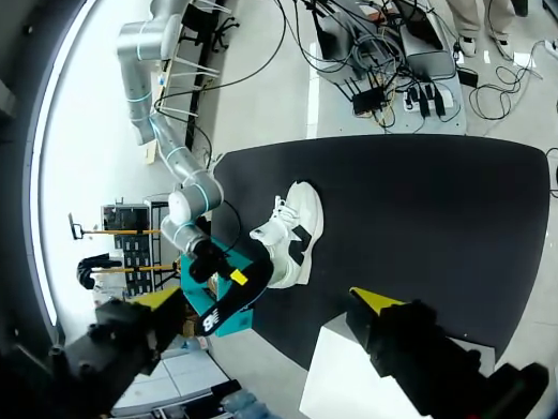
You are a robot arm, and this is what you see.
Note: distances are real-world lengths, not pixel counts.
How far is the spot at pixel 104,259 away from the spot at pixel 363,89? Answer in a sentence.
Between the spot at pixel 104,259 and the spot at pixel 363,89, the distance is 313.3 cm.
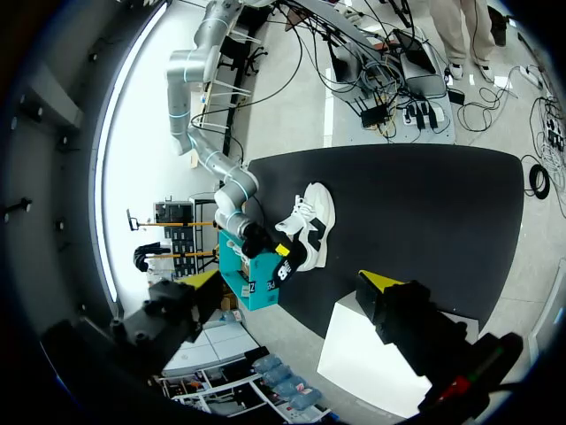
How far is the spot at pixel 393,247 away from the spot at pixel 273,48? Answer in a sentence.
Between the spot at pixel 393,247 and the spot at pixel 273,48, the distance is 337.0 cm.
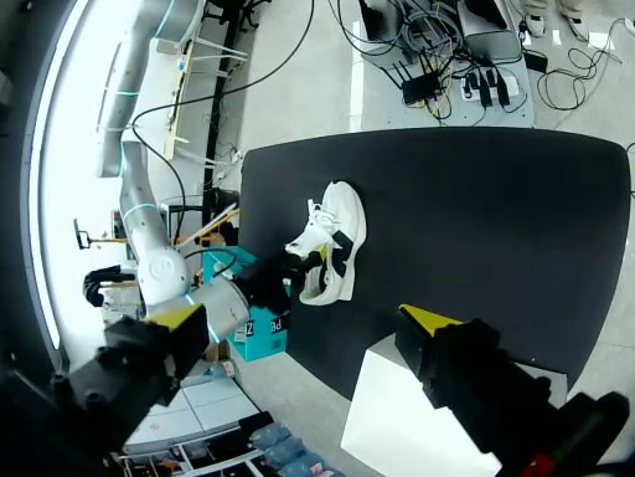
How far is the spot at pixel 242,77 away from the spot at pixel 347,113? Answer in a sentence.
Between the spot at pixel 242,77 and the spot at pixel 347,113, the distance is 196.2 cm.
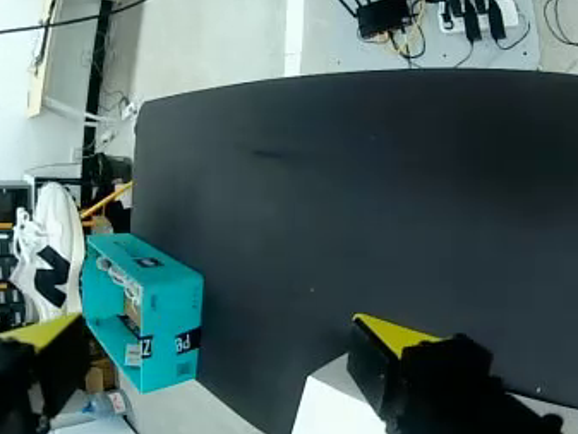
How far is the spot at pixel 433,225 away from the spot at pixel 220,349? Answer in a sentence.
Between the spot at pixel 433,225 and the spot at pixel 220,349, the distance is 53.6 cm.
